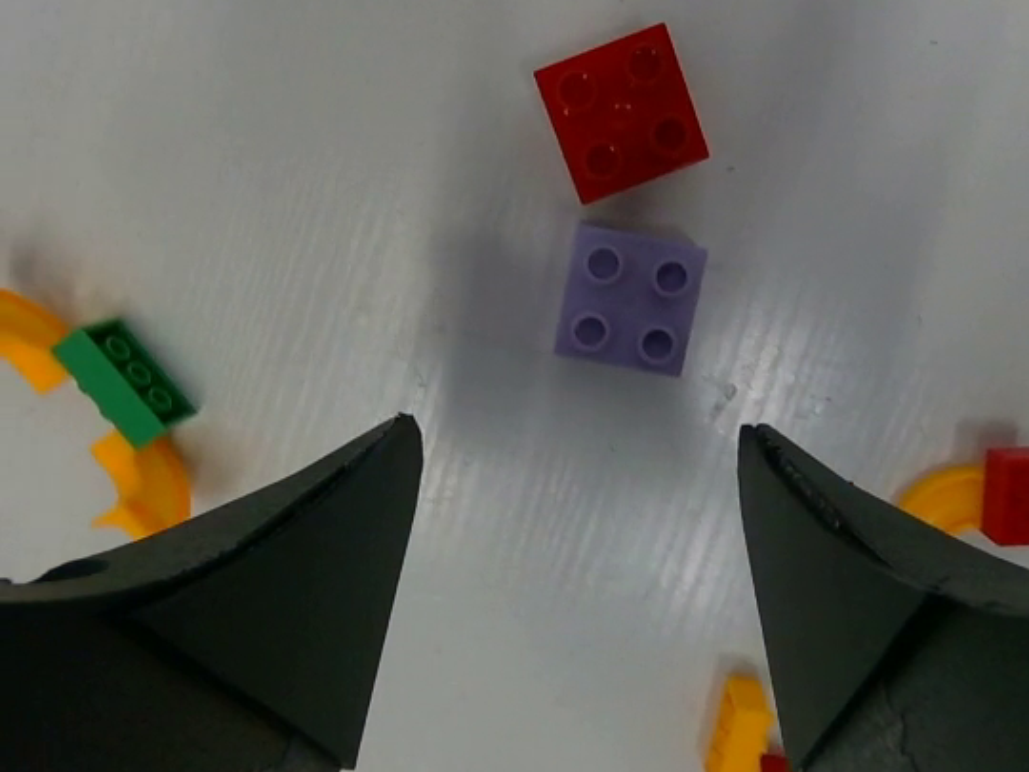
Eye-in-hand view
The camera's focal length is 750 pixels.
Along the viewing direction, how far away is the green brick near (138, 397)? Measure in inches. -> approximately 7 inches
